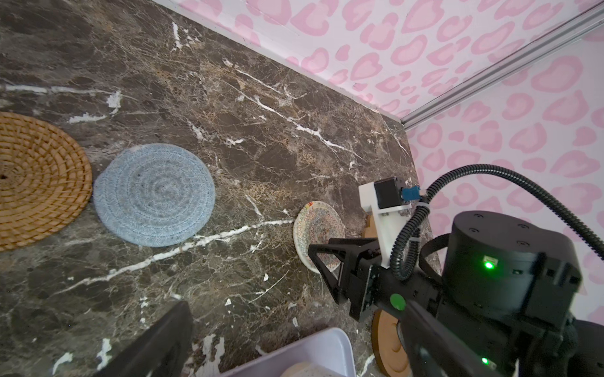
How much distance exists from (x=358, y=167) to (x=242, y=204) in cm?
27.9

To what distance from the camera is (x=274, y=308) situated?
271 millimetres

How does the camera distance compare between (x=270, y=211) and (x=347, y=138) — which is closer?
(x=270, y=211)

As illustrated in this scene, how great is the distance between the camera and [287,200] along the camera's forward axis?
329mm

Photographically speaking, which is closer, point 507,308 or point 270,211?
point 507,308

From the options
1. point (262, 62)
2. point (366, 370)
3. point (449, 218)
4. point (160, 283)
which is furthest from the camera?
point (449, 218)

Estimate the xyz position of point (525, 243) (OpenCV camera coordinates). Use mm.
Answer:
(152, 35, 154)

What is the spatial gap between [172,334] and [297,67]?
0.46 metres

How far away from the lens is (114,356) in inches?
6.90

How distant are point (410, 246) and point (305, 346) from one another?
179mm

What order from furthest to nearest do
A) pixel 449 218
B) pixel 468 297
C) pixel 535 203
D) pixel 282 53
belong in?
pixel 449 218 > pixel 535 203 > pixel 282 53 > pixel 468 297

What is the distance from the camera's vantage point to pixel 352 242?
31.0 cm

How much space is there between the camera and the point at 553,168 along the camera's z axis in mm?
496

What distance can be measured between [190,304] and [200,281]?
0.84 inches

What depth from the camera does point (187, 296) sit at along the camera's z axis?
21.9 centimetres

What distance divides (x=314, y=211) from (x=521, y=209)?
20.88 inches

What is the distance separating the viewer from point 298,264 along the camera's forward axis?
310mm

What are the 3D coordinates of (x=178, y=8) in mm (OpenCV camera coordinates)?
(-180, -246, 312)

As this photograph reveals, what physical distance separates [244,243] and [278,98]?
0.24 metres

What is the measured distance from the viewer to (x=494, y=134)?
1.889 ft

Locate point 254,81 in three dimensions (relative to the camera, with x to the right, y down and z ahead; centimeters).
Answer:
(-7.8, -16.4, 35.7)

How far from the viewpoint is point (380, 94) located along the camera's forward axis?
1.976 ft

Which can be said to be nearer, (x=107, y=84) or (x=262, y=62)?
(x=107, y=84)
